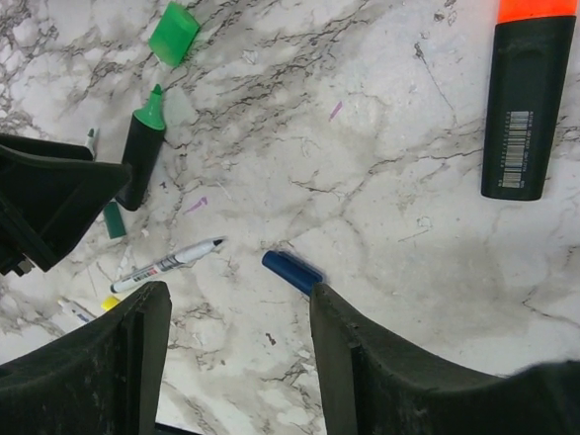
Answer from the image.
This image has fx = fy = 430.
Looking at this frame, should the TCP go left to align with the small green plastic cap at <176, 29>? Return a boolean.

True

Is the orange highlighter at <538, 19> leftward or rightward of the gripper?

right

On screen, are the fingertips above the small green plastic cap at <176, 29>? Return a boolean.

False

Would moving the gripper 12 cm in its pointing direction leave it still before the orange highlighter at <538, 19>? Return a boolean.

False

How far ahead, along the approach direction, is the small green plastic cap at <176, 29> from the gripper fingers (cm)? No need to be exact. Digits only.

19

